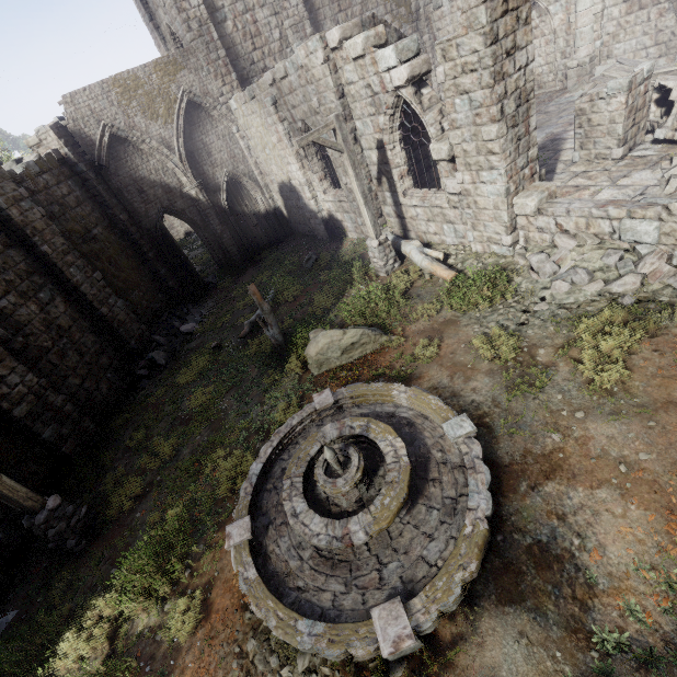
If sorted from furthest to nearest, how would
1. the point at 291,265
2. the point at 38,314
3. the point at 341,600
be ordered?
the point at 291,265, the point at 38,314, the point at 341,600

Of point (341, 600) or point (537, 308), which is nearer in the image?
point (341, 600)

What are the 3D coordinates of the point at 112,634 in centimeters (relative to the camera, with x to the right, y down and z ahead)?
(-371, 486, 578)

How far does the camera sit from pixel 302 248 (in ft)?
60.4

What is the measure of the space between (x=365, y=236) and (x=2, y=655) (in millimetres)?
14405

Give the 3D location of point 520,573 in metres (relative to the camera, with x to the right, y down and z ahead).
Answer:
(2.17, 2.80, 4.22)

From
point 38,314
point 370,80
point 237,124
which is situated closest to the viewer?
point 370,80

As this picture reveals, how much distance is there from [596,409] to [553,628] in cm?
297

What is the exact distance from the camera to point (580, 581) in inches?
156

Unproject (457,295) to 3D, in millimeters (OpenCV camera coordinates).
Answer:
(2835, -1036, 8376)

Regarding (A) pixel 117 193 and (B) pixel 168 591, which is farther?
(A) pixel 117 193

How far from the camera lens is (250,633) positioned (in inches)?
194

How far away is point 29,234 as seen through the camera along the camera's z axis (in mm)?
11340

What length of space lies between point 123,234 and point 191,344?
6.75m

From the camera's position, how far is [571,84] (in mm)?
17514

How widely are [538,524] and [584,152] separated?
1165 centimetres

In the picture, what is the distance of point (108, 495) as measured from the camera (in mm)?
8619

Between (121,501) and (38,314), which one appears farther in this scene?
(38,314)

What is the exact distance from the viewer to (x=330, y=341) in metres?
8.27

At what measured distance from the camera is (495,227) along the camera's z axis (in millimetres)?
9108

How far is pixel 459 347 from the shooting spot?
24.5ft

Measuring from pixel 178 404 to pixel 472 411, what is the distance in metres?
8.77

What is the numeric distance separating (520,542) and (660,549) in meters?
1.38
